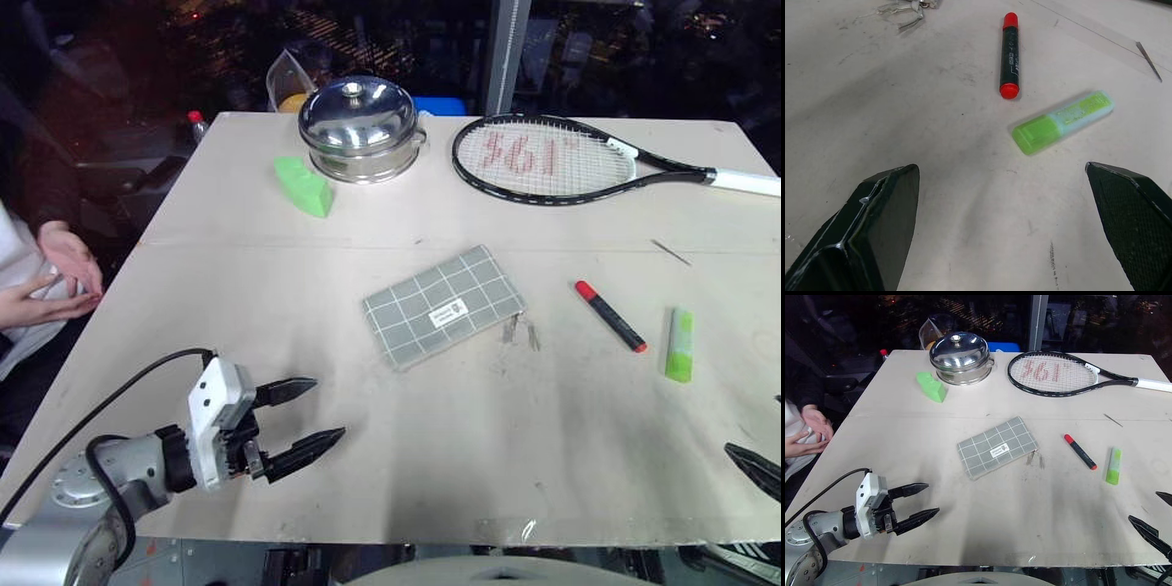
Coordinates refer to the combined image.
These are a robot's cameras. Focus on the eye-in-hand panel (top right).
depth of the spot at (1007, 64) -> Approx. 22.6 cm
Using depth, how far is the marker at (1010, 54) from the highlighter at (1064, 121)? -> Approx. 8.6 cm
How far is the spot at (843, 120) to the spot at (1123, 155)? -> Approx. 23.1 cm
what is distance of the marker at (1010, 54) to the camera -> Approx. 23.5 cm
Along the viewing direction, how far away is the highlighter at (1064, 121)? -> Approx. 20.5 cm
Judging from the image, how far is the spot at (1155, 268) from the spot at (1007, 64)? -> Approx. 19.7 cm
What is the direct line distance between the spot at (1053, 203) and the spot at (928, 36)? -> Approx. 20.6 cm
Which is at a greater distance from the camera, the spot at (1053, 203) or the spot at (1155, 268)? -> The spot at (1053, 203)
